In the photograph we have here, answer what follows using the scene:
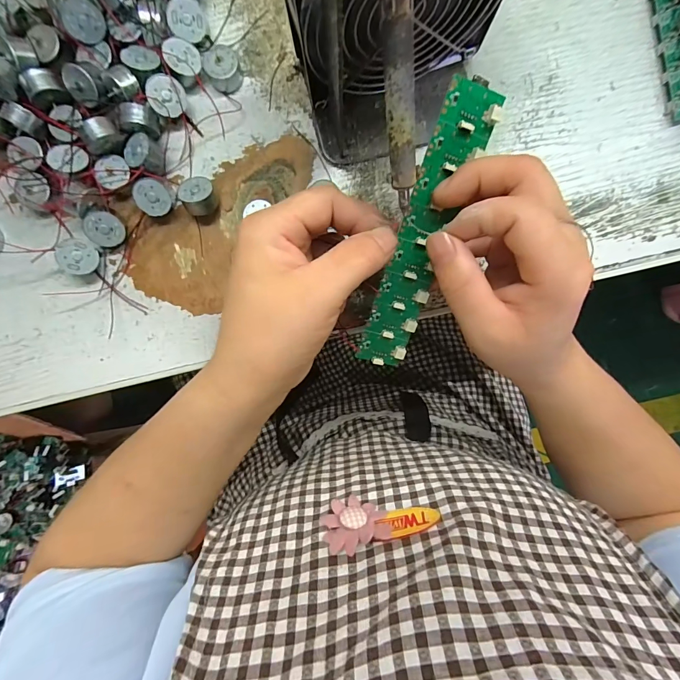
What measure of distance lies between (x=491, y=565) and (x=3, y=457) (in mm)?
538

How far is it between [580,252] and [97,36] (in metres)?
0.322

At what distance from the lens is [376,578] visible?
170mm

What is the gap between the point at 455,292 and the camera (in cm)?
17.9

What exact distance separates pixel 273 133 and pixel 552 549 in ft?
1.023

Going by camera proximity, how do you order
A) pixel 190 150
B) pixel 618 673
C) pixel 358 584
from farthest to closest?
pixel 190 150 → pixel 358 584 → pixel 618 673

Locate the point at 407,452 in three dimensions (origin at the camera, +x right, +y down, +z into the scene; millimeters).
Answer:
(50, 83, 258)

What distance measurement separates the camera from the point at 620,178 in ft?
0.818

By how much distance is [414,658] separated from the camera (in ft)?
0.434

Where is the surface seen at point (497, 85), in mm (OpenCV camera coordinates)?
(112, -180, 250)

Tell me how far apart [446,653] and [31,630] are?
21.6 cm

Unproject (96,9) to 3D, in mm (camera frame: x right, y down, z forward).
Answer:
(-153, -209, 233)

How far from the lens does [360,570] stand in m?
0.178

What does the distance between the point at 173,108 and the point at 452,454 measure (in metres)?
0.306

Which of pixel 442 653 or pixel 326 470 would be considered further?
pixel 326 470

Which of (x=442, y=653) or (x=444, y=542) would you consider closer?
(x=442, y=653)

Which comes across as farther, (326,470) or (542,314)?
(326,470)

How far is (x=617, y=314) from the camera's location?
94.0 cm

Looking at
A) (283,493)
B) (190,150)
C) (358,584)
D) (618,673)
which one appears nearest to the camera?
(618,673)

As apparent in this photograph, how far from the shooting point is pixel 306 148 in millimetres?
256

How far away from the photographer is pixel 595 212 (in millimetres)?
250

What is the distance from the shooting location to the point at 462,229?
0.174m

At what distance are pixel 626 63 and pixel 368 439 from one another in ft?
1.080
